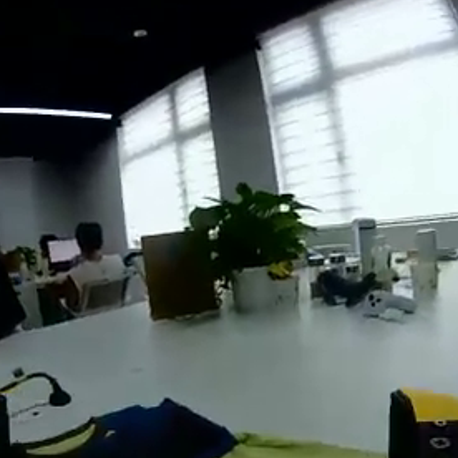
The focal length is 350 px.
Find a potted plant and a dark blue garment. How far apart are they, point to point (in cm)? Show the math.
Potted plant: at (254, 231), depth ≈ 98.0 cm
Dark blue garment: at (148, 447), depth ≈ 35.3 cm
Offset in the image plane ≈ 34.1 cm
Depth offset = 98.0 - 35.3 = 62.7 cm
Straight-line distance = √(offset in the image plane² + depth offset²) = √(34.1² + 62.7²) = 71.4 cm
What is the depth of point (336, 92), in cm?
236.0
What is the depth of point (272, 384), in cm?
50.1
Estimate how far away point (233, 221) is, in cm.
98.8
